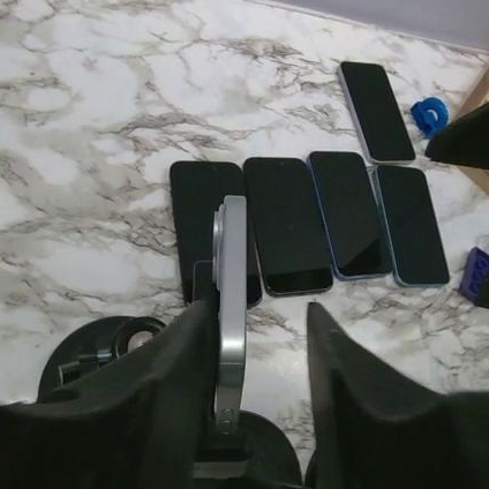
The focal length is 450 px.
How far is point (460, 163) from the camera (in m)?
0.214
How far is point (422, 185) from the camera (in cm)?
53.4
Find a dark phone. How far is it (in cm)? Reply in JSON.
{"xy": [360, 256], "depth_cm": 46.5}
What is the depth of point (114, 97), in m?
0.441
